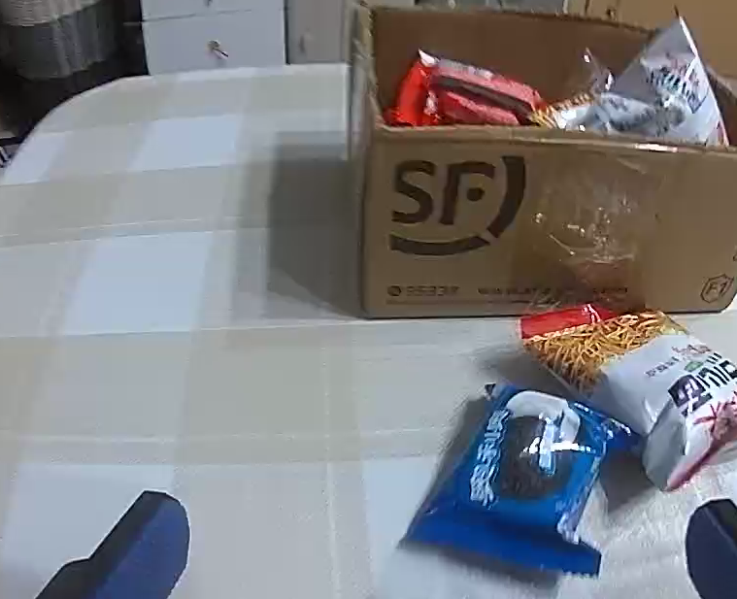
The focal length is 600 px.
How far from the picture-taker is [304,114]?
1.619 feet

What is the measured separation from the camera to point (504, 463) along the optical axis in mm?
223

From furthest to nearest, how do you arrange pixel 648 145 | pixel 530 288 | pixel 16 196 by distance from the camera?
1. pixel 16 196
2. pixel 530 288
3. pixel 648 145

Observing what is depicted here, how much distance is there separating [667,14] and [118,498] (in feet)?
8.334

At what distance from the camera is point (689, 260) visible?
283 millimetres

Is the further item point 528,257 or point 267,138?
point 267,138

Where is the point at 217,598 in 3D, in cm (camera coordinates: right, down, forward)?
(-6.2, 11.4, 20.8)

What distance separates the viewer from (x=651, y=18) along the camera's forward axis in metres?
2.041

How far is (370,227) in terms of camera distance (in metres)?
0.269

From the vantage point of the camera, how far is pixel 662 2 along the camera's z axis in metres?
1.987

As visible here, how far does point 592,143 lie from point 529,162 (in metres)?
0.029

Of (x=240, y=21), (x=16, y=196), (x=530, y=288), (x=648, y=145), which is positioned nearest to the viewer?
(x=648, y=145)

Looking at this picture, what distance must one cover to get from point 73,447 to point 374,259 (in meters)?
0.170

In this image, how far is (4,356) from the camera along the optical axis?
0.295m

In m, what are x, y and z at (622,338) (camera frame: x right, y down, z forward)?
(0.117, 0.017, 0.261)

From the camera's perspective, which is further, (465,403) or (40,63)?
(40,63)

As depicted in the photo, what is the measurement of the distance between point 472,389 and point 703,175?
153 mm

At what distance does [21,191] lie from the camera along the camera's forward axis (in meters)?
0.417

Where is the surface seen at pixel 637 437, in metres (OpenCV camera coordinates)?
(0.112, 0.057, 0.229)

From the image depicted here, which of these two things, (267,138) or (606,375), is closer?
(606,375)

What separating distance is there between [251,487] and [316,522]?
0.107 feet

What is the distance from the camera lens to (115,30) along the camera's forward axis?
149.0 centimetres

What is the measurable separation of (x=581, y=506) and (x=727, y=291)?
176 millimetres
